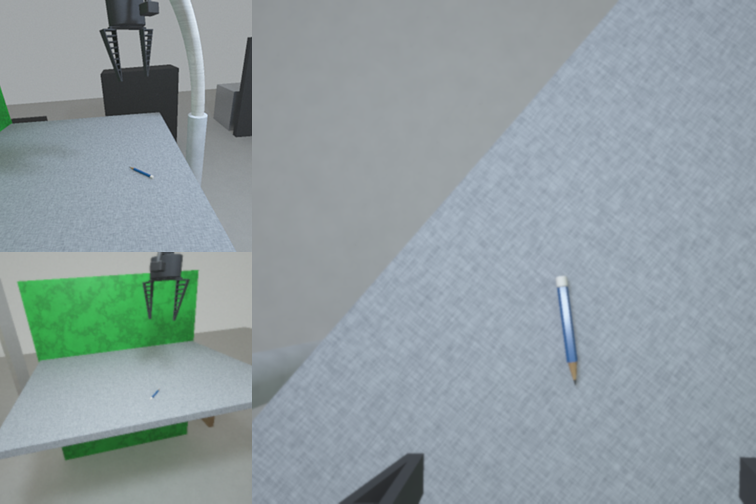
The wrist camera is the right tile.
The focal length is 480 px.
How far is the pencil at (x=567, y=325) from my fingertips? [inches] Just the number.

10.8

